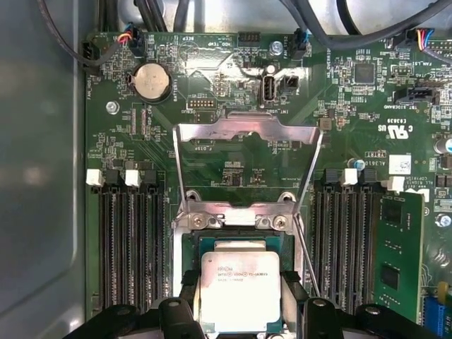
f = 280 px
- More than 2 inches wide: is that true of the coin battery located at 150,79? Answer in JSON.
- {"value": false}
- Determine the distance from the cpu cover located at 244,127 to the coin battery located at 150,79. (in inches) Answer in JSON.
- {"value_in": 2.3}
